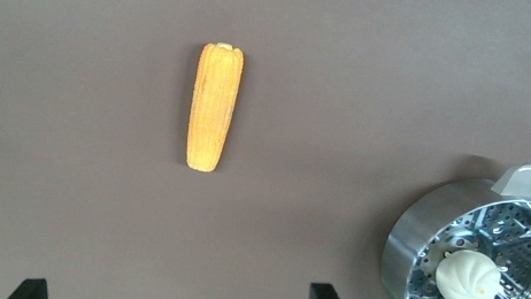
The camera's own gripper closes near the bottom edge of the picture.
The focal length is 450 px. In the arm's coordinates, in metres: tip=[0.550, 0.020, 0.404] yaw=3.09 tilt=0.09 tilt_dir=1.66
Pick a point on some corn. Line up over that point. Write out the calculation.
Corn: at (221, 62)
Going straight down, the gripper lands at: (195, 116)
Offset right in the image ≈ 0.030 m
Offset up in the image ≈ 0.063 m
Image right, in the arm's axes = (cos(yaw), sin(yaw)) = (cos(3.09), sin(3.09)) = (-0.999, 0.052)
Image up, in the arm's axes = (-sin(yaw), cos(yaw)) = (-0.052, -0.999)
Move = offset right * image right + offset up * image up = 0.030 * (-0.999, 0.052) + 0.063 * (-0.052, -0.999) = (-0.033, -0.061) m
New position = tip + move = (0.550, 0.020) + (-0.033, -0.061) = (0.517, -0.041) m
Length of the move = sqrt((-0.033)^2 + (-0.061)^2) = 0.069 m
Already lined up (within 0.02 m)? 0.069 >= 0.02, so no
